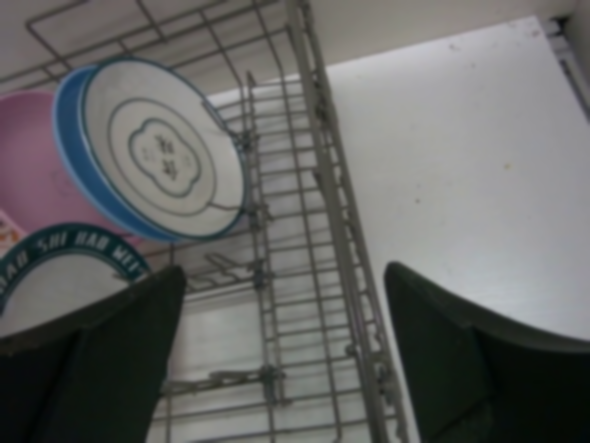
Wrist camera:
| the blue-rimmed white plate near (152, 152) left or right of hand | left |
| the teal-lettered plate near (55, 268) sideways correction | left: 19.6 centimeters |
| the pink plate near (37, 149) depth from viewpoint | 35.2 centimeters |
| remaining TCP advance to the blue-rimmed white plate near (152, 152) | 20.4 centimeters |
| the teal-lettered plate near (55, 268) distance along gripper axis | 8.5 centimeters |
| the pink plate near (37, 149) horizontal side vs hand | left |
